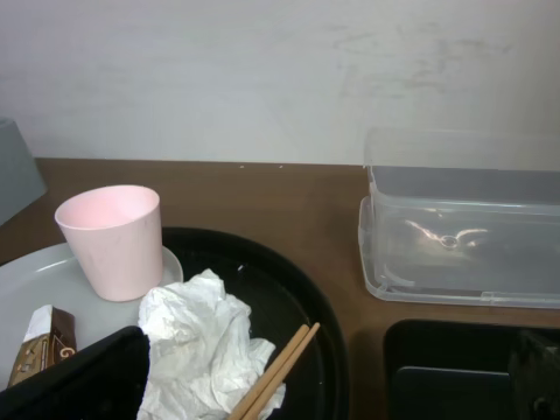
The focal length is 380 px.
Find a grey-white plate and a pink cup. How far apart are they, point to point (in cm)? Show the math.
Grey-white plate: at (41, 280), depth ≈ 35.2 cm
Pink cup: at (92, 217), depth ≈ 33.1 cm
Offset in the image plane ≈ 8.6 cm
Depth offset = 35.2 - 33.1 = 2.1 cm
Straight-line distance = sqrt(offset in the image plane^2 + depth offset^2) = sqrt(8.6^2 + 2.1^2) = 8.9 cm
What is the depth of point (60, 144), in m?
0.630
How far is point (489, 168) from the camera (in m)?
0.468
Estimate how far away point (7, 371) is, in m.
0.272
